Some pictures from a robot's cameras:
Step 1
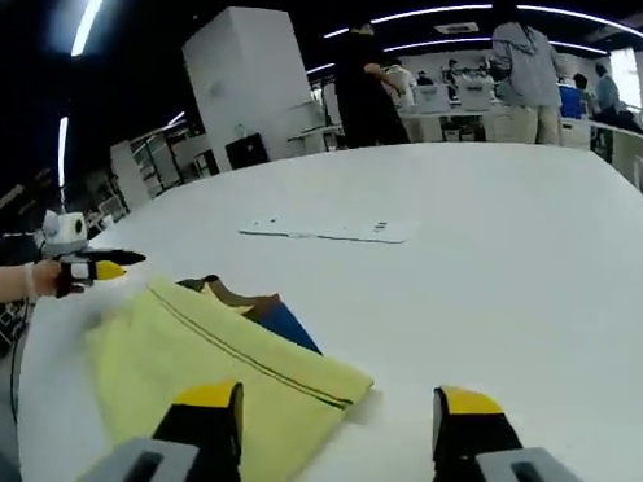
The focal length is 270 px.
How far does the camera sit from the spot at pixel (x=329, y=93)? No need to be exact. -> about 2.1 metres
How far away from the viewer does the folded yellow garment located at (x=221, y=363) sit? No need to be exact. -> about 0.2 metres
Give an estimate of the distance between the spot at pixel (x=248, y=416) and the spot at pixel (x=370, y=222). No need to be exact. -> about 0.3 metres
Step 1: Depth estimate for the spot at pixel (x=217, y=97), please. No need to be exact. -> about 2.6 metres
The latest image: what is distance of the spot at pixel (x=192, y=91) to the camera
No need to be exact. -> about 2.7 metres
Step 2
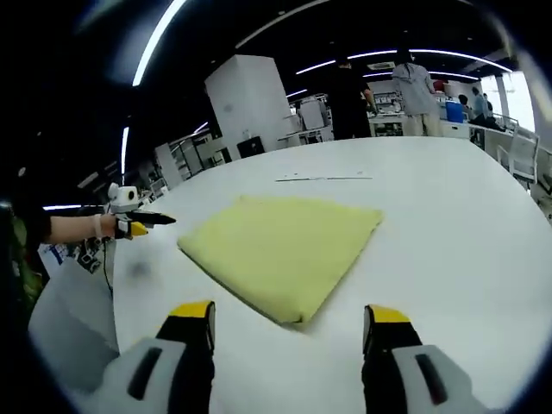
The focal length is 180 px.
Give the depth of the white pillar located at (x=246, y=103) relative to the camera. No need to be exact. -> about 2.4 metres
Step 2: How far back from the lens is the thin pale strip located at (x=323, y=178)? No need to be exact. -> about 0.4 metres
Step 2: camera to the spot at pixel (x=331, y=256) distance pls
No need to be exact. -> about 0.2 metres
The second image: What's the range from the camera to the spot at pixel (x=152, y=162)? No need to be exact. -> about 4.2 metres
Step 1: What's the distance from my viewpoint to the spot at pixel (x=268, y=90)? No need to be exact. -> about 2.5 metres
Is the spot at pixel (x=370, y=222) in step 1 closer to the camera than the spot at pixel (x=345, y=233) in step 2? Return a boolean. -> false
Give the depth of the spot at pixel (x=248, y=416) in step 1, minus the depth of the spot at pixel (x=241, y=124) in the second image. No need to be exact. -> -2.5 metres
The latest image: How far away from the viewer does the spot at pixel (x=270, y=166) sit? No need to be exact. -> about 0.8 metres
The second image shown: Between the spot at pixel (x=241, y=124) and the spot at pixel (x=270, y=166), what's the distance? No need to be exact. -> about 2.4 metres
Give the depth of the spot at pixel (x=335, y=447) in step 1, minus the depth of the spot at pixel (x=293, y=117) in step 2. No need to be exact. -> -2.2 metres
